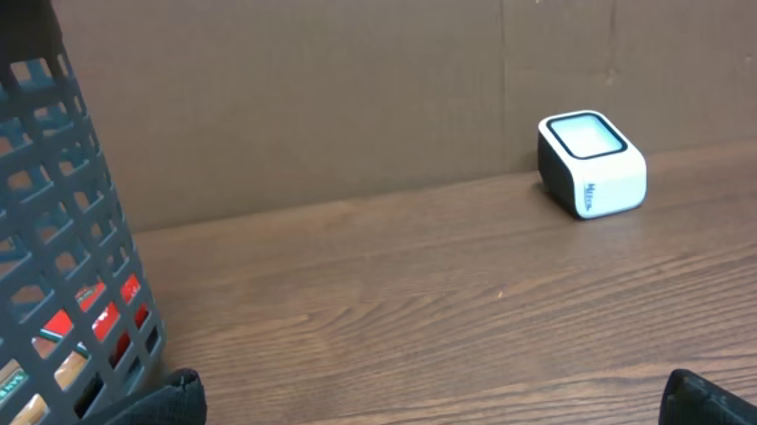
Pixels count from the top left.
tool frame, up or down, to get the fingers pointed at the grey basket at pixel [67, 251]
Down.
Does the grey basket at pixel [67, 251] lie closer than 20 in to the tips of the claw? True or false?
True.
